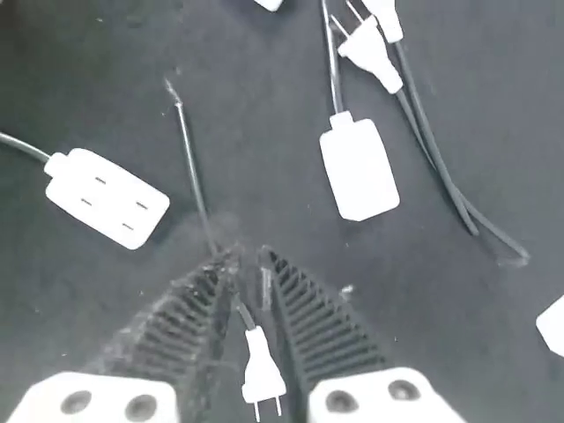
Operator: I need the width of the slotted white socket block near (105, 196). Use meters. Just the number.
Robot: 0.031
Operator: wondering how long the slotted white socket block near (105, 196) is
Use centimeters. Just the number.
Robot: 6.0
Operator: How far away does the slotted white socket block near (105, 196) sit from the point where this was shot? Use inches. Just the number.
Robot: 7.4
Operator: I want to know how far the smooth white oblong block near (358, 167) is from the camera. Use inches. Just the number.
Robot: 8.6
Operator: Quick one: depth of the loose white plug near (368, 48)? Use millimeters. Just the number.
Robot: 216
